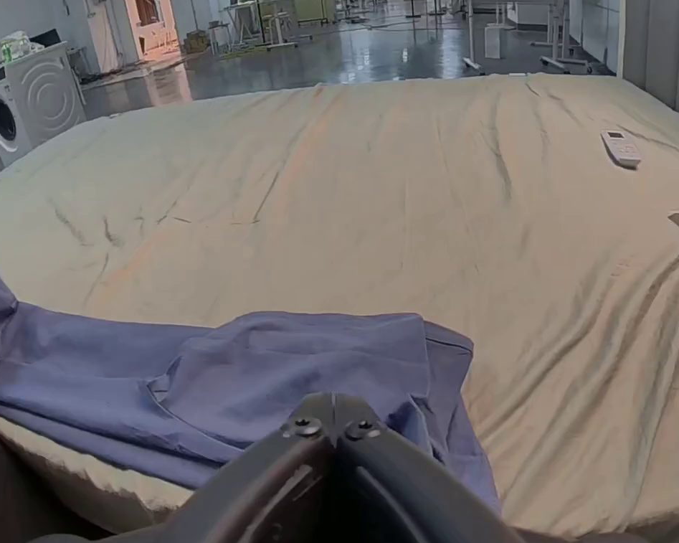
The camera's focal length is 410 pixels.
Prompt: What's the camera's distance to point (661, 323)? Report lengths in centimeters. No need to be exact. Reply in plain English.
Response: Point (661, 323) sits 32 cm from the camera.

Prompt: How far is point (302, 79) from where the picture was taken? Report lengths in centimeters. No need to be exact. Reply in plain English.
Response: The distance from the camera to point (302, 79) is 345 cm.

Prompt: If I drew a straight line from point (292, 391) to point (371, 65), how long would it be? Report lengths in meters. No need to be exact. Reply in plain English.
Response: The distance from point (292, 391) to point (371, 65) is 3.94 m.

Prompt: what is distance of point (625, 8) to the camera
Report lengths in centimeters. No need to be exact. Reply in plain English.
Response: The camera sees point (625, 8) at a depth of 81 cm.

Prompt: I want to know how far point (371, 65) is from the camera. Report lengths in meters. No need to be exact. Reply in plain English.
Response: The distance from the camera to point (371, 65) is 3.63 m.

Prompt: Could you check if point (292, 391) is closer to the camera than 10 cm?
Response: No.

